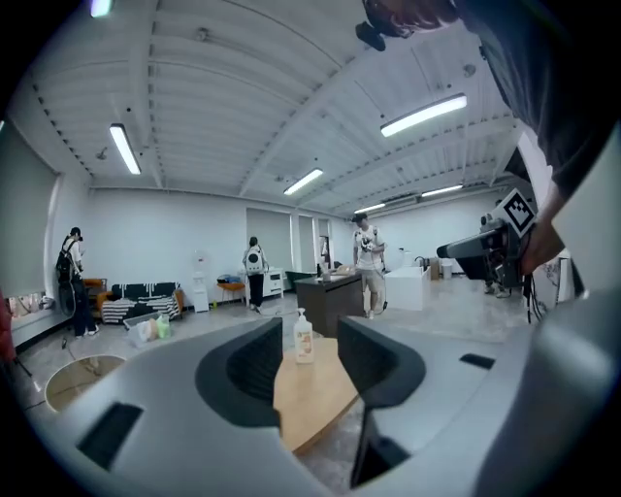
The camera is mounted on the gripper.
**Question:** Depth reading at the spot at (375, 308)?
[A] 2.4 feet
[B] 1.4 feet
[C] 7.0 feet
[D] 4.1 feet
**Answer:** C

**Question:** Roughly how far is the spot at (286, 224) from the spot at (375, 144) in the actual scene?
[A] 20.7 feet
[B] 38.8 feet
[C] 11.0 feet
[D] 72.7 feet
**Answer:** C

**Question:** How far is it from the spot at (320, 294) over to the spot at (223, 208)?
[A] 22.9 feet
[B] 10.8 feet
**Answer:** B

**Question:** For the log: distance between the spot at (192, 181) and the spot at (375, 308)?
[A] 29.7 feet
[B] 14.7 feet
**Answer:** B

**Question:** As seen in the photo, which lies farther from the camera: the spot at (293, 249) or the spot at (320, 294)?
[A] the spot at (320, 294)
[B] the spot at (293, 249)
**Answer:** B

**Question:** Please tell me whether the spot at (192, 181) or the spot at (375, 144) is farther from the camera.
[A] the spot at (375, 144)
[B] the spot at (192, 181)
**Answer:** B

